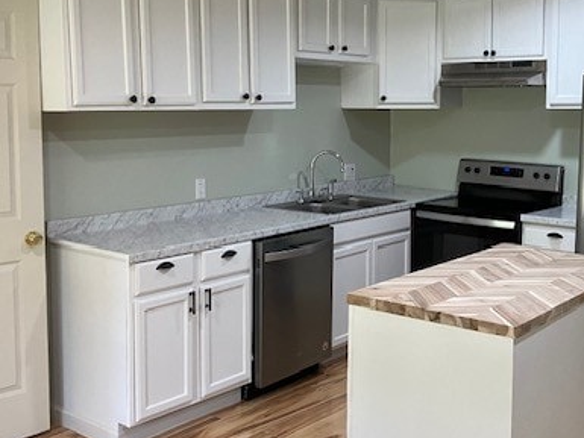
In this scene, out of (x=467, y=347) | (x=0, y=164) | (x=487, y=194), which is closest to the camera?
(x=467, y=347)

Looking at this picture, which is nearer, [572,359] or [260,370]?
[572,359]

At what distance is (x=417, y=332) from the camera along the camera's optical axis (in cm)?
244

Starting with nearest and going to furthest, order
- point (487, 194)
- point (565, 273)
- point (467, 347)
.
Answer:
point (467, 347), point (565, 273), point (487, 194)

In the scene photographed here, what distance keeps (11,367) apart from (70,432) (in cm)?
43

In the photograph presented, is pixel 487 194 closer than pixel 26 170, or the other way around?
pixel 26 170

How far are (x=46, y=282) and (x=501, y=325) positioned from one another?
2.26 metres

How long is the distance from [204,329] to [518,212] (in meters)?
2.10

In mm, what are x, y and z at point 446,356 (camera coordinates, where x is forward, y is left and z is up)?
(2381, -466, -415)

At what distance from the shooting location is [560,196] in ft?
16.3

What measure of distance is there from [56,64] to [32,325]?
1.16 m

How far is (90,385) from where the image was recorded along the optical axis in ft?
12.1

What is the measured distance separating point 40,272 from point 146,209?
0.69 meters

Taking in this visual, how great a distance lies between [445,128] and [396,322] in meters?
3.28

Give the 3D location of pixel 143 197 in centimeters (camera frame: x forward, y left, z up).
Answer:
(417, 76, 11)

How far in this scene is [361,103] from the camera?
17.2ft

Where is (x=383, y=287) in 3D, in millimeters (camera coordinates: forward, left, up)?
(2666, -307, -229)

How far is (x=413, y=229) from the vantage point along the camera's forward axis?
16.5ft

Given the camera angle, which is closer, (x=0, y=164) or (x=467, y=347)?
(x=467, y=347)

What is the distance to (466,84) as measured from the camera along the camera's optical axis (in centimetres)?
493

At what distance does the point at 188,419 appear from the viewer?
3856 millimetres

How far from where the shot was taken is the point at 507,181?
5.19 metres

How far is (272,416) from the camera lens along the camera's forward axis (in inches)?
154
